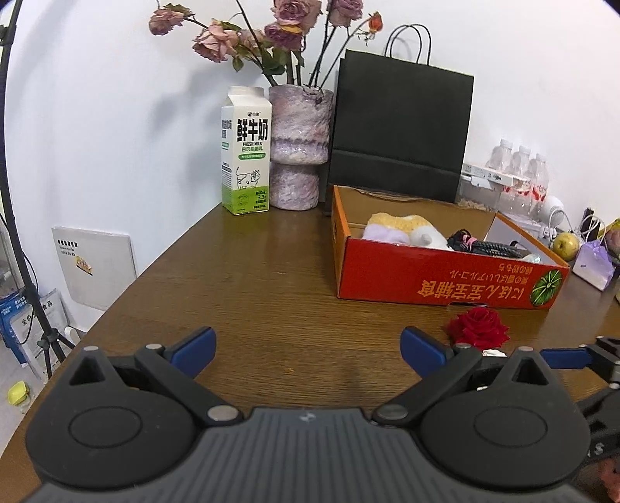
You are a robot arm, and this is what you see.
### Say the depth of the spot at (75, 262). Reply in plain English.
The estimated depth of the spot at (75, 262) from the camera is 0.815 m.

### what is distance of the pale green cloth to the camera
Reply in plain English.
I don't see a pale green cloth.

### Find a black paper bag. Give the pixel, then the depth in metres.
(403, 128), 0.478 m

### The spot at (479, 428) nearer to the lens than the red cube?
The camera can't see the red cube from here.

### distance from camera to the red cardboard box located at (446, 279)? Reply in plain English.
The scene depth at the red cardboard box located at (446, 279) is 0.288 m.

